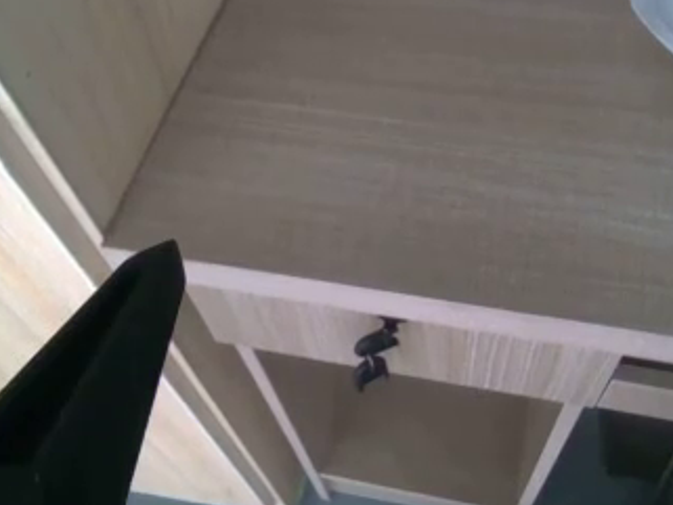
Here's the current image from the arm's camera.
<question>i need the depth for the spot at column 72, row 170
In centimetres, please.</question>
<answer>About 36.9 cm</answer>
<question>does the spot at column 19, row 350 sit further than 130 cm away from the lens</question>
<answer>Nope</answer>
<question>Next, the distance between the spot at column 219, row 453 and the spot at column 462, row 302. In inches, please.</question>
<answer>About 15.7 in</answer>
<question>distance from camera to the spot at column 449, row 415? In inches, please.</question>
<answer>About 35.0 in</answer>
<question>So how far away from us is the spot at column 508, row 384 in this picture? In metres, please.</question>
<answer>About 0.456 m</answer>
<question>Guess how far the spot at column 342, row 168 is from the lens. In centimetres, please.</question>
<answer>About 41.8 cm</answer>
